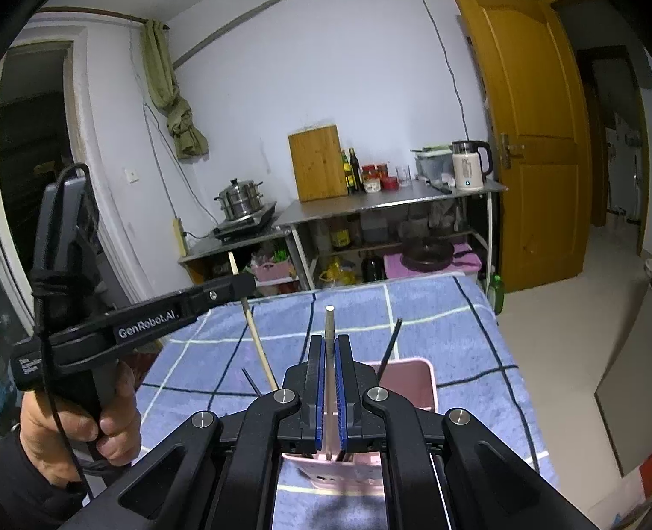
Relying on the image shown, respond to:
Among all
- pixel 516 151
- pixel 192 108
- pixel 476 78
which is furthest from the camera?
pixel 192 108

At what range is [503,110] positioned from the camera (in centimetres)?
93.4

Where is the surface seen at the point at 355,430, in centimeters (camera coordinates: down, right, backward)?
(4.8, 0.9, -6.5)

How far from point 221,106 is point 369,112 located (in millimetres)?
964

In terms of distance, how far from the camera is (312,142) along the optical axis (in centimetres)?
146.8

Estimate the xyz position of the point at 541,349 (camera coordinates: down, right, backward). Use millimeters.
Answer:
(409, 1097, -947)

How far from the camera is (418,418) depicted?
0.07m

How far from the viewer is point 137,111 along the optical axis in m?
1.06

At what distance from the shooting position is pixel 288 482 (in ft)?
0.82

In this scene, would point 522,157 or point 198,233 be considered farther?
point 198,233

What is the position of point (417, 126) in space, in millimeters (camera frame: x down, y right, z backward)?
(-844, 552, -1371)

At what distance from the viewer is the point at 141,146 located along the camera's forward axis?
114.2 centimetres

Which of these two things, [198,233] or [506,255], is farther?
[198,233]

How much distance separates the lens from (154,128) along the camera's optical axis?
1.23m

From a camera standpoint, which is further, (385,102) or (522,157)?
(385,102)

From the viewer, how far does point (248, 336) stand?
55.9 centimetres

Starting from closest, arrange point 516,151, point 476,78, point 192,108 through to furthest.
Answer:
point 516,151 < point 476,78 < point 192,108

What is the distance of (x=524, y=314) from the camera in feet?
3.89

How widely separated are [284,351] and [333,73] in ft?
5.13

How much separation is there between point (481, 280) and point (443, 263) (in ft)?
1.01

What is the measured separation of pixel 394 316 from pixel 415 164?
1.27 m

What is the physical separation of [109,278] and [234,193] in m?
1.28

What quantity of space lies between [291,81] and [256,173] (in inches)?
26.00
